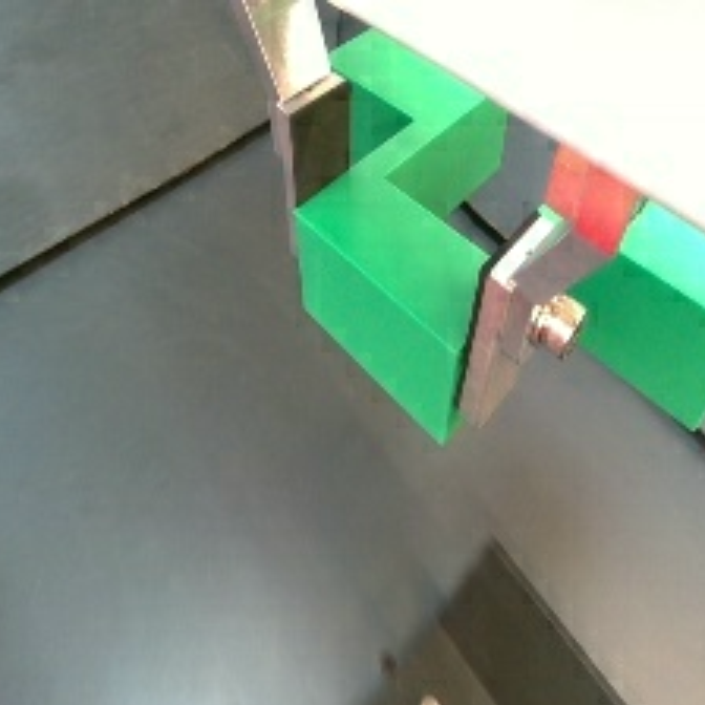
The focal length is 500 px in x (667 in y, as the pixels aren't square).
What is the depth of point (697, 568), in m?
0.255
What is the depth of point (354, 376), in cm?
28.8
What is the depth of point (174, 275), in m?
0.308
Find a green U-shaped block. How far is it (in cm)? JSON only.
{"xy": [385, 275], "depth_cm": 14.2}
